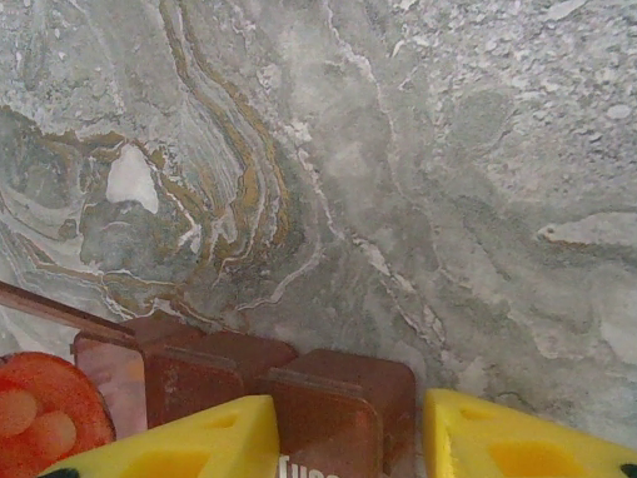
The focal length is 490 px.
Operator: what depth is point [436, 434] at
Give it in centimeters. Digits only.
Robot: 8.1
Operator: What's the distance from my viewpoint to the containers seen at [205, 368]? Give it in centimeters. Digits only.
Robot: 10.3
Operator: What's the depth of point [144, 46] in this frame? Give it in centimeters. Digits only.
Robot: 13.4
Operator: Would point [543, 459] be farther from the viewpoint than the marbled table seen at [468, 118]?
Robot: no
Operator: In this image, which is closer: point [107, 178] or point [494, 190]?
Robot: point [494, 190]
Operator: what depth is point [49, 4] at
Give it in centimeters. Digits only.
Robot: 15.2
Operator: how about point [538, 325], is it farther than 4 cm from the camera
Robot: yes
